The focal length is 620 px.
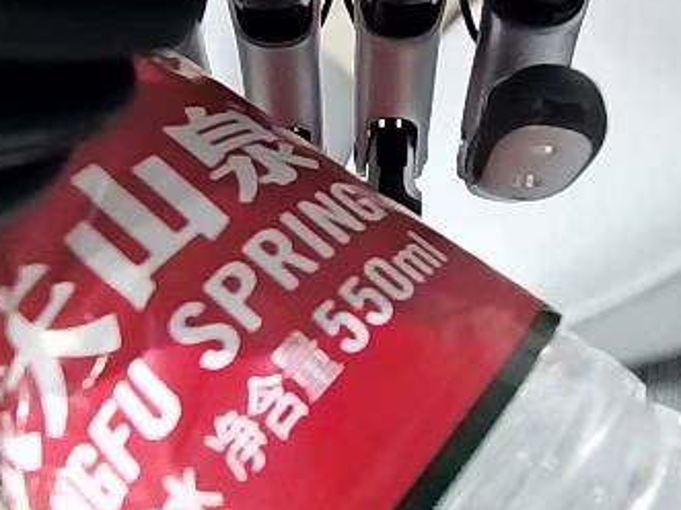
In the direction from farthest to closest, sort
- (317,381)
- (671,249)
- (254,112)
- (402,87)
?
(671,249), (402,87), (254,112), (317,381)

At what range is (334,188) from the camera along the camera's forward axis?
86 millimetres

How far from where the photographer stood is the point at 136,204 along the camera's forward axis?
0.078m

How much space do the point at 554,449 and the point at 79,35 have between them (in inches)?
2.51

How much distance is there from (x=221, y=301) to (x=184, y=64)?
4.3 centimetres

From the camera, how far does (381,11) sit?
0.108m

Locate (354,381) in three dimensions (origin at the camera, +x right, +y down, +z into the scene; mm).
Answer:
(1, 14, 70)

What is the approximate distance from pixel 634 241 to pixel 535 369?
1.412 feet

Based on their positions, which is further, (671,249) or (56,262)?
(671,249)

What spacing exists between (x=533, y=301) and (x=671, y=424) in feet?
0.079

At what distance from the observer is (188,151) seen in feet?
0.273

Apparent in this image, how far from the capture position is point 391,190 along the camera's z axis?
0.139 m

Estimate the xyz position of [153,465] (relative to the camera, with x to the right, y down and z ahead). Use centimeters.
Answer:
(-2.0, 2.2, 6.8)

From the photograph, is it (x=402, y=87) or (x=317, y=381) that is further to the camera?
(x=402, y=87)

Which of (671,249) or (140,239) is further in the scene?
(671,249)

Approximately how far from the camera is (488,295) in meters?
0.079

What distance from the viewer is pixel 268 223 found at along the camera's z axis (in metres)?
0.079

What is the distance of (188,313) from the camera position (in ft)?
0.236

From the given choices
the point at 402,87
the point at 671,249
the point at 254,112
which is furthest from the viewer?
the point at 671,249

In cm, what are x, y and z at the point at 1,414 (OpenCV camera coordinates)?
(-4.0, 1.8, 7.5)

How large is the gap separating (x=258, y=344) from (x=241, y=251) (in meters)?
0.012

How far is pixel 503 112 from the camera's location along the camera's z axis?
4.40 inches
